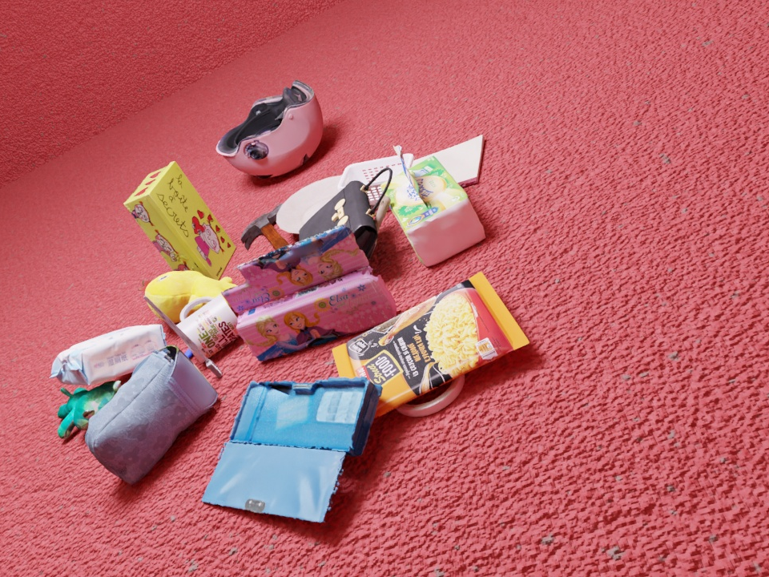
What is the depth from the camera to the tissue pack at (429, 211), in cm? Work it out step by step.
Opposite edges: (403, 162), (453, 255)
Actual size parallel to the image plane ≈ 16.1 cm
Size in the image = √((453 - 403)² + (255 - 162)²) = 106 px
Focal length ≈ 740 px
Distance from the camera = focal length · actual size / size in the image = 740 · 16.1 / 106 = 112.4 cm
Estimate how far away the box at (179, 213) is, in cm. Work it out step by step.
Opposite edges: (145, 177), (220, 278)
Actual size parallel to the image plane ≈ 24.3 cm
Size in the image = √((220 - 145)² + (278 - 177)²) = 126 px
Distance from the camera = focal length · actual size / size in the image = 740 · 24.3 / 126 = 142.7 cm
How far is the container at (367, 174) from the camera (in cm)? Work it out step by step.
Opposite edges: (340, 176), (412, 162)
Actual size parallel to the image plane ≈ 12.8 cm
Size in the image = √((412 - 340)² + (176 - 162)²) = 73 px
Distance from the camera = focal length · actual size / size in the image = 740 · 12.8 / 73 = 129.8 cm
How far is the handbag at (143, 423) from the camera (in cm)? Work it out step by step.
Opposite edges: (196, 366), (100, 463)
Actual size parallel to the image plane ≈ 19.6 cm
Size in the image = √((196 - 100)² + (463 - 366)²) = 136 px
Distance from the camera = focal length · actual size / size in the image = 740 · 19.6 / 136 = 106.6 cm
